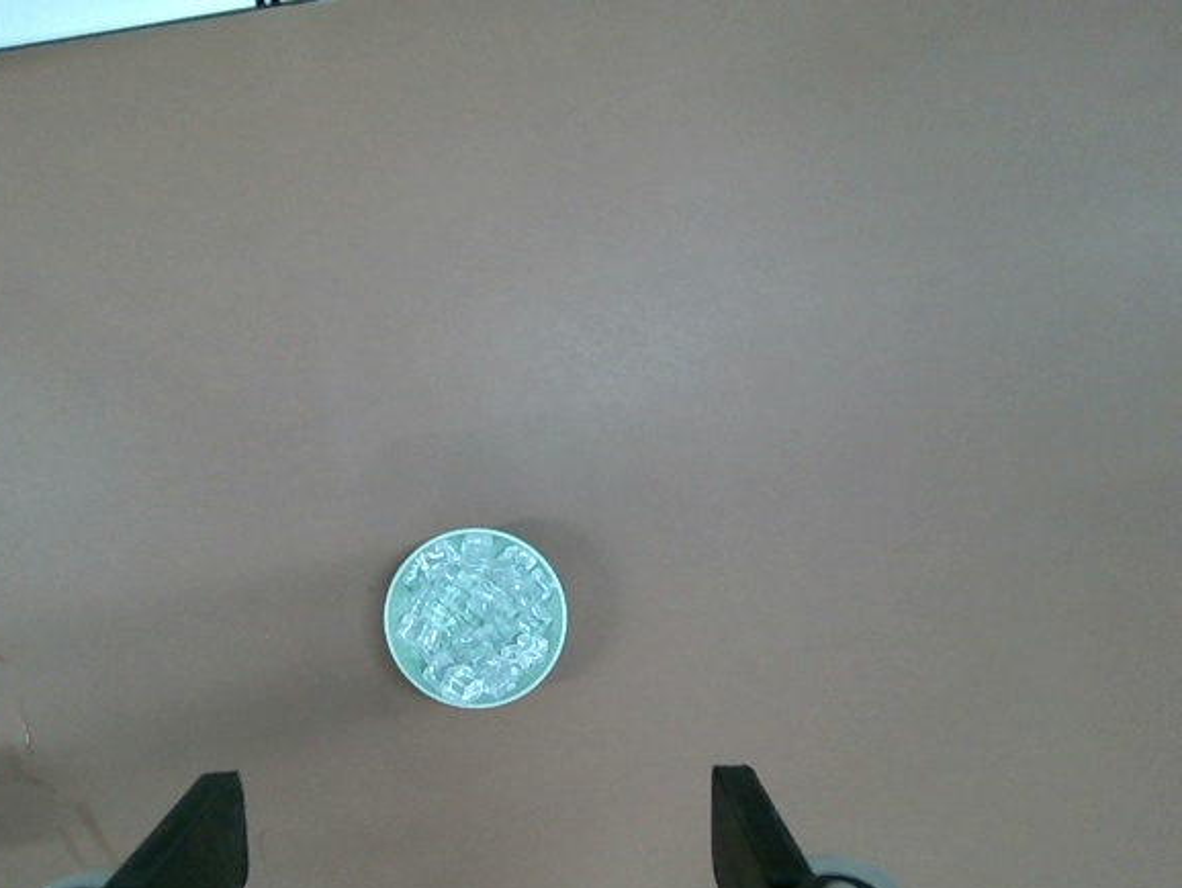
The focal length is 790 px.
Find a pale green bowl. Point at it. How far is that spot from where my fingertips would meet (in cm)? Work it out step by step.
Where the fingertips would meet: at (479, 782), depth: about 16.4 cm
Pale green bowl: at (397, 598), depth: about 59.0 cm
Forward = object depth - fingertip depth = 59.0 - 16.4 = 42.6 cm
Right of the fingertips: about -8.9 cm
Down from the fingertips: about 1.8 cm
Distance = sqrt(forward^2 + right^2 + down^2) = sqrt(42.6^2 + (-8.9)^2 + 1.8^2) = 43.6 cm
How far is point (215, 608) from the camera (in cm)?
63.1
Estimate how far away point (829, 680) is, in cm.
64.8
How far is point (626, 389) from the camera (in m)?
0.626
